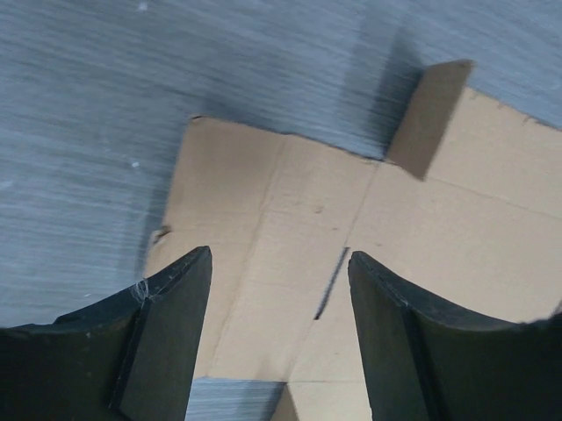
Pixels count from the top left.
Quick check: how far is the point at <126, 275> from the point at <467, 56>, in centimeters? Use a full sentence.
The estimated distance from the point at <467, 56> to the point at <126, 275> is 24.0 centimetres.

depth of the point at <153, 32>
Report lengths in centimeters. Use a full sentence.
In this image, the depth of the point at <153, 32> is roughly 15.7 centimetres.

please estimate depth for the point at <126, 275>
Report lengths in centimeters. Use a full sentence.
From the look of it, the point at <126, 275> is 19.8 centimetres from the camera.

depth from camera for the point at <467, 56>
Report lengths in centimeters. Use a full sentence.
Seen from the camera, the point at <467, 56> lies at a depth of 20.4 centimetres.

depth from camera for the point at <310, 121>
Report lengths in centimeters. Use a full sentence.
From the lens, the point at <310, 121> is about 19.3 centimetres away.

